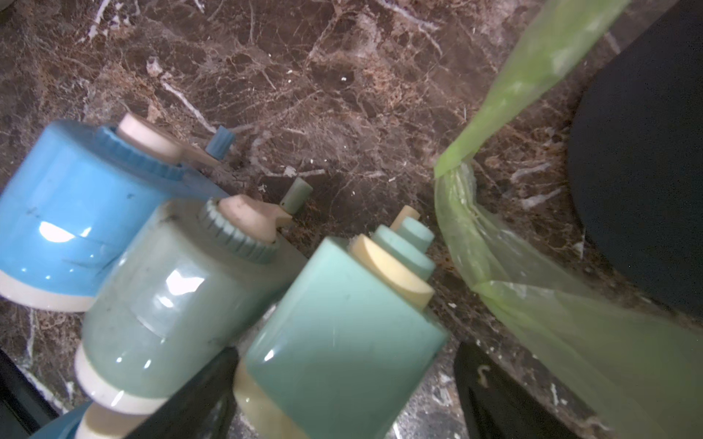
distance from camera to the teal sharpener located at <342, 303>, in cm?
Roughly 7.9cm from the viewpoint.
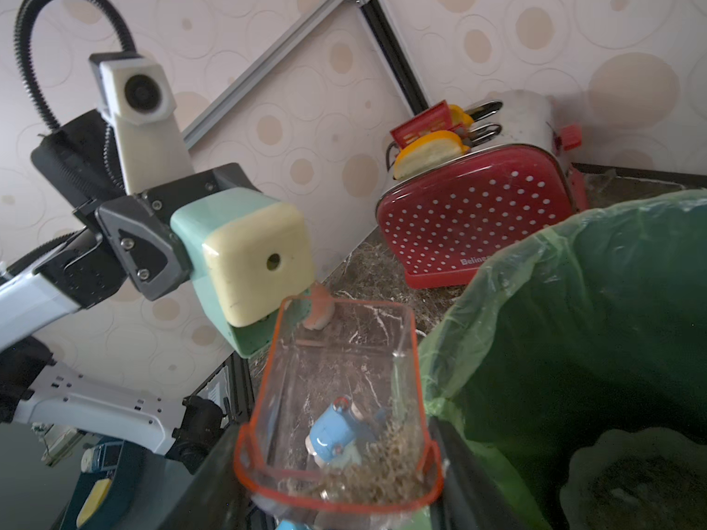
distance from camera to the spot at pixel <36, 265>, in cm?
Roughly 29.0cm from the viewpoint.
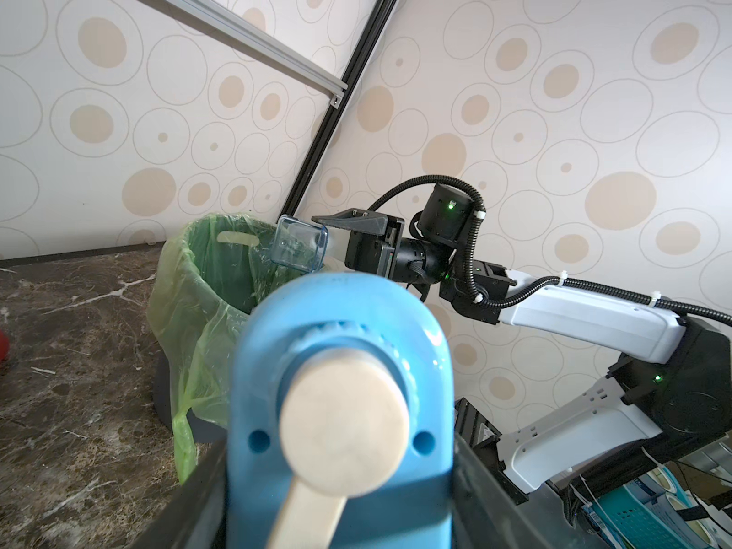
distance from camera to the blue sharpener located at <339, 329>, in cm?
Roughly 7.0cm from the viewpoint.
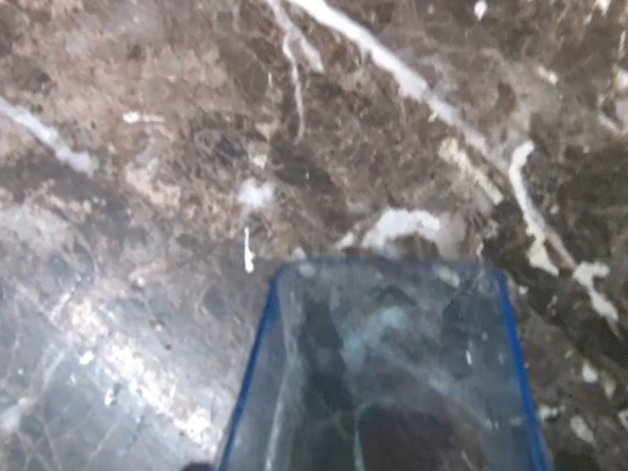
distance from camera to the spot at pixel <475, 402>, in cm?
Roughly 12.8cm from the viewpoint.
